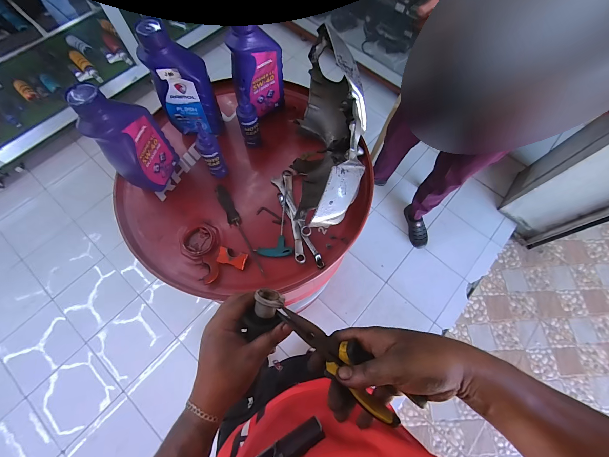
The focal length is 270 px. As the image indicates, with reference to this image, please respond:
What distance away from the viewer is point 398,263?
4.895 feet

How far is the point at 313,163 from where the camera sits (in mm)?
613

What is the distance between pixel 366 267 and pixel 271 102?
1067 mm

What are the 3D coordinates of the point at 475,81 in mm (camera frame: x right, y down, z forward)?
(699, -600, 1085)

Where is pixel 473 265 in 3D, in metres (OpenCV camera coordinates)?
(0.969, 0.215, 1.526)

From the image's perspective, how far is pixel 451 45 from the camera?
3.649 feet

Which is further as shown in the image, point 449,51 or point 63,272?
point 63,272

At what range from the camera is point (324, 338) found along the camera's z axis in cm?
29.6

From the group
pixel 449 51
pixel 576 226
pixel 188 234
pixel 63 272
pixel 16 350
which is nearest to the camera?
pixel 188 234

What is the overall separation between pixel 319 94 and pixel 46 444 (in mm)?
1830

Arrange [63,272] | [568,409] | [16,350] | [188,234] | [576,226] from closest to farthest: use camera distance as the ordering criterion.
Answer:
[568,409]
[188,234]
[16,350]
[576,226]
[63,272]

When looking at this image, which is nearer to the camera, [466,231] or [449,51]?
[449,51]

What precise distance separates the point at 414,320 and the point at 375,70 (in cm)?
169.0

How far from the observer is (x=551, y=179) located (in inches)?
53.79

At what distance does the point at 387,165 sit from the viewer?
1.417 m

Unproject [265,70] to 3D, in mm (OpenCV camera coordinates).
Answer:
(-83, -335, 564)

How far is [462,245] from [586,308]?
0.880 m

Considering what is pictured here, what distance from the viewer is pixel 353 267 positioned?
146.7cm

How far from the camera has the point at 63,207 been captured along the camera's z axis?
1648mm

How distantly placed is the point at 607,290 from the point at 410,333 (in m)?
2.313

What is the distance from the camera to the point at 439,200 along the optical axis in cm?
131.5

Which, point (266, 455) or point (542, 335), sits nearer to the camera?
point (266, 455)

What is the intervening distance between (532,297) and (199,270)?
6.315ft
